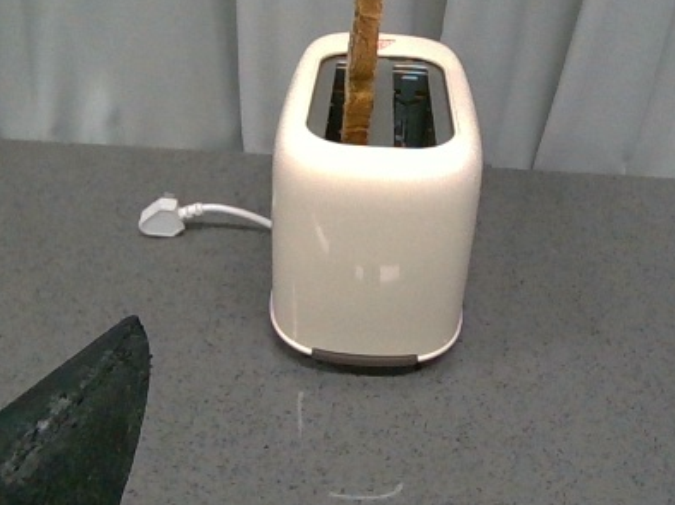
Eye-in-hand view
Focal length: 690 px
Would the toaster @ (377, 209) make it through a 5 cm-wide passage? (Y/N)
N.
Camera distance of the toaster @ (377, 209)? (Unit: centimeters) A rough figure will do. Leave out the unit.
39
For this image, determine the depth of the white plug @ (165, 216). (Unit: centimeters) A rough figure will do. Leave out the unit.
57
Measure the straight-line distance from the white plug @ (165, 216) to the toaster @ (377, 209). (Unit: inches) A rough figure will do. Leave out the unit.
10
